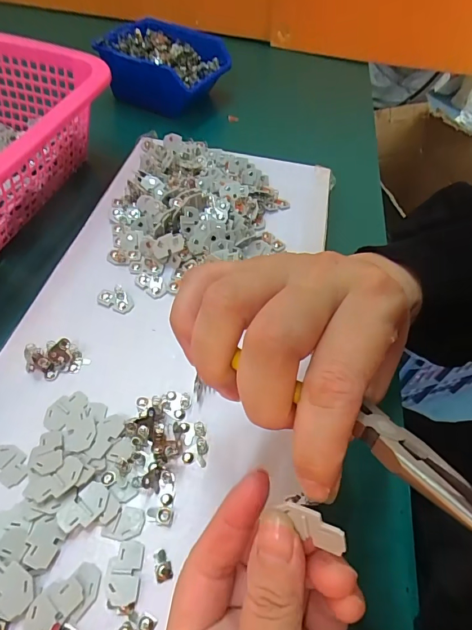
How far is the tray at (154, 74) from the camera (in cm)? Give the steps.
Edges: (93, 45), (217, 81)
Real span ≈ 16.6 cm
Span in pixels = √((217 - 93)² + (81 - 45)²) = 129 px
Focal length ≈ 400 px
Distance from the camera = focal length · real span / span in pixels = 400 · 16.6 / 129 = 51.5 cm
